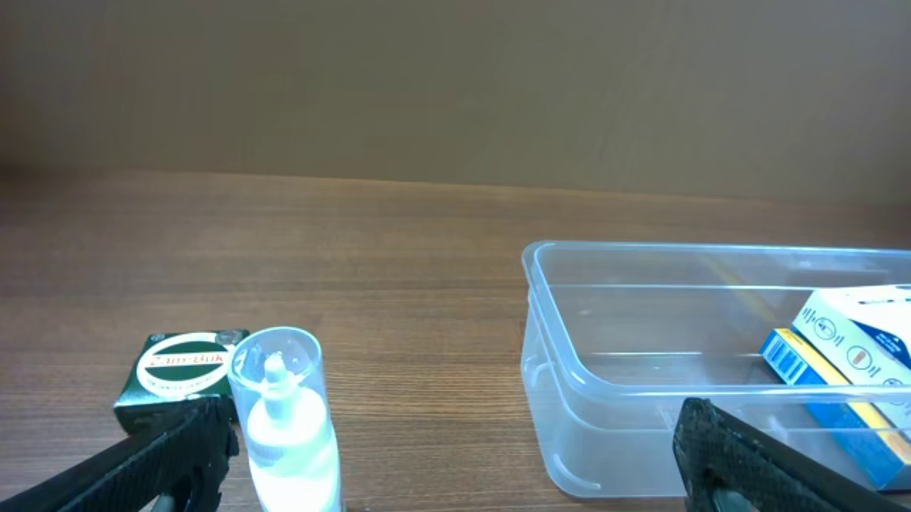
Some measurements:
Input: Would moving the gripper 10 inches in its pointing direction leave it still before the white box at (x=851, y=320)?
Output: Nope
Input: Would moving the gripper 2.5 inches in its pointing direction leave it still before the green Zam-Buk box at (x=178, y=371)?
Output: Yep
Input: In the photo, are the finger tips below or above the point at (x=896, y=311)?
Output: In the photo, the finger tips are below the point at (x=896, y=311).
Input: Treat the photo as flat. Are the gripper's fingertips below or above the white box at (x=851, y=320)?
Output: In the photo, the gripper's fingertips are below the white box at (x=851, y=320).
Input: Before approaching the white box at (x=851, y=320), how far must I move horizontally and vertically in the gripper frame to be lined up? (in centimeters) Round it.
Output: Aligning the claw with the white box at (x=851, y=320) in gripper coordinates takes 26 centimeters to the right and 10 centimeters down.
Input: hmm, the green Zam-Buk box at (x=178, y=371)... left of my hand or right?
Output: That's left.
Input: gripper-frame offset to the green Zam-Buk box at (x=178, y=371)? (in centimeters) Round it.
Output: Measured from the fingertips in the gripper frame, the green Zam-Buk box at (x=178, y=371) lies 17 centimeters to the left, 11 centimeters down and 15 centimeters forward.
